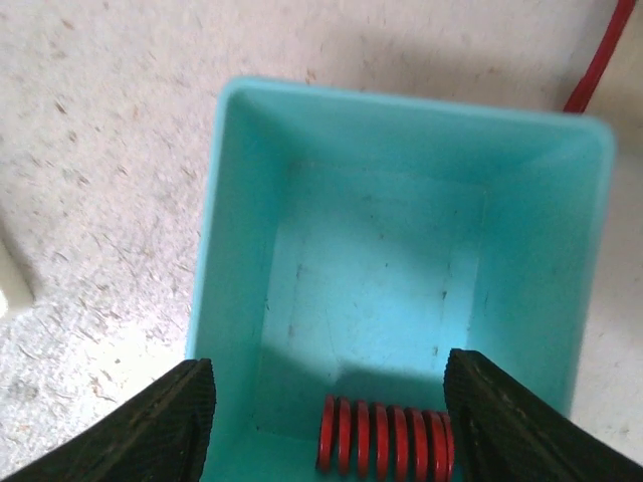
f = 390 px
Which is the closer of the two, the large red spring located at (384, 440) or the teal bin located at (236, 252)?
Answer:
teal bin
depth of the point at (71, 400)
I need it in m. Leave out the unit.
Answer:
0.183
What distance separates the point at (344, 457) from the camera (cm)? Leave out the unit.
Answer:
14.9
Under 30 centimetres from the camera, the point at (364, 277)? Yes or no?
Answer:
Yes.
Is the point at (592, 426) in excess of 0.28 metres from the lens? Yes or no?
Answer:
No.
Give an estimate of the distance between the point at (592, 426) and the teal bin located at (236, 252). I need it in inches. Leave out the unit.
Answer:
6.8
